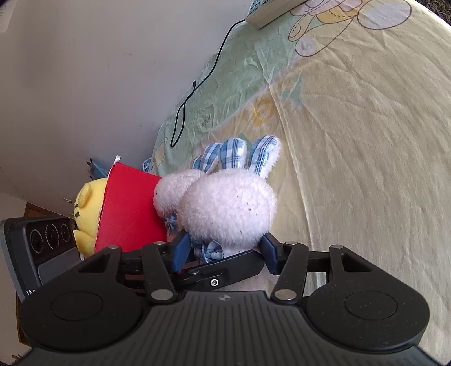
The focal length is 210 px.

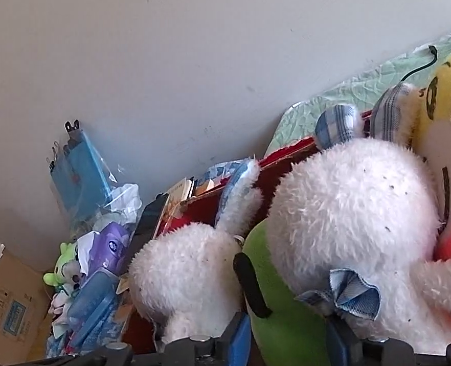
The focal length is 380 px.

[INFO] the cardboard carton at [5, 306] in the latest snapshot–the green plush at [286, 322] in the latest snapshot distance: 119 cm.
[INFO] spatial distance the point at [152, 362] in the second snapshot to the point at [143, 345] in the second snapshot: 20 cm.
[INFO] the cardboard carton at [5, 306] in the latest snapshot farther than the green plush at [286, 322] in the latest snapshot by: 86 cm.
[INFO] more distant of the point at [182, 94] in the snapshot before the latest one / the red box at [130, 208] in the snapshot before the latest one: The point at [182, 94] in the snapshot before the latest one.
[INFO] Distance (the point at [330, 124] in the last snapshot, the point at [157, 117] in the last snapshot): 65 cm.
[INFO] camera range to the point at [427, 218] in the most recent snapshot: 13 cm.
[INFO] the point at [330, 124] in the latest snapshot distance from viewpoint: 21 cm.
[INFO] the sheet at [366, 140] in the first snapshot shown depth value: 12 cm.
